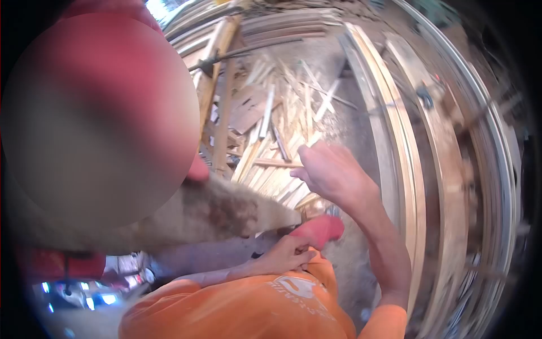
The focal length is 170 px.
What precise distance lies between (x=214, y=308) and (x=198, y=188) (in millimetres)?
153

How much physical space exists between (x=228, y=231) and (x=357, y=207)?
0.161 meters

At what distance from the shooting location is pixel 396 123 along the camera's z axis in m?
0.858

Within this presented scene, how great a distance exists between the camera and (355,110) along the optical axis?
1.489 metres

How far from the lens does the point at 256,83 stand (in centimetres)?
179.7

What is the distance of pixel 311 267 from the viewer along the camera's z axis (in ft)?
1.472

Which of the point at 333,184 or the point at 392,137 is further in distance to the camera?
the point at 392,137

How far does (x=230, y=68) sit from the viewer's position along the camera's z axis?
127.6cm

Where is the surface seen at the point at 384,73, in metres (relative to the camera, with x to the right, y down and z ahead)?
(0.890, -0.837, 0.950)

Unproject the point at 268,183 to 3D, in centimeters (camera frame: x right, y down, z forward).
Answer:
(-1.8, 2.3, 132.4)

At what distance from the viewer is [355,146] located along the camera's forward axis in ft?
4.699

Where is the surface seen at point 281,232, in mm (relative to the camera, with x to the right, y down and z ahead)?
(88, 449, 1460)

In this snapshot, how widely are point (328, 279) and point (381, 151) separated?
0.879 metres

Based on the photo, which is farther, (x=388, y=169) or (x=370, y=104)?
(x=370, y=104)

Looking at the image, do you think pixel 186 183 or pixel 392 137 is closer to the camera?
pixel 186 183

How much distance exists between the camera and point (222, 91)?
1156mm

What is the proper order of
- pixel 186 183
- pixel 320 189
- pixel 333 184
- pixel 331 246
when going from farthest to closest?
pixel 331 246 > pixel 320 189 > pixel 333 184 > pixel 186 183

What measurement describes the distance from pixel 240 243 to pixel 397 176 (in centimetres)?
140.3

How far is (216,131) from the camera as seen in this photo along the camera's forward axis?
110.2cm

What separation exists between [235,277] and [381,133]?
1.149 metres

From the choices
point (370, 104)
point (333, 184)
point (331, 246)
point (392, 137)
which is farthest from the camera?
point (331, 246)

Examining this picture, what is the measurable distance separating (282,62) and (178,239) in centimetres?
232.9

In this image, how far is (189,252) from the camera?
158.6 cm
